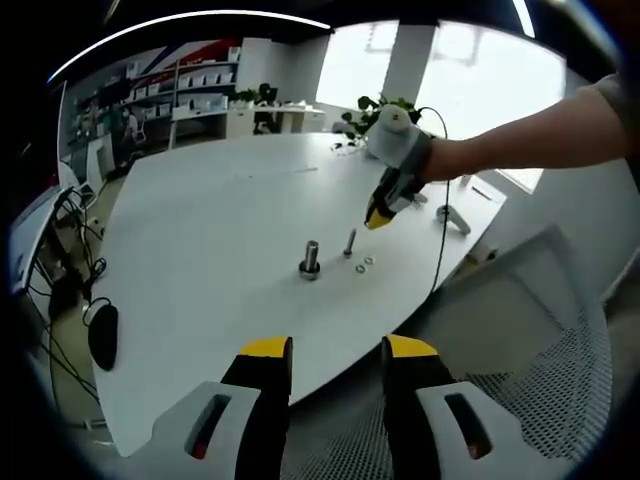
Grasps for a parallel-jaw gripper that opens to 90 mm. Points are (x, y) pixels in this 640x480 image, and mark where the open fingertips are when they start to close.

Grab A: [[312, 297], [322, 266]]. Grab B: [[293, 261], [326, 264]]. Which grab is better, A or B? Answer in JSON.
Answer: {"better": "B", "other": "misses"}

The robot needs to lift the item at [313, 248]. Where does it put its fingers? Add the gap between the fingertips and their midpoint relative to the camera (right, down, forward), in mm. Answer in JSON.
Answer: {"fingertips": [[297, 256], [322, 262]], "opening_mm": 41, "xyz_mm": [-37, 25, 338]}

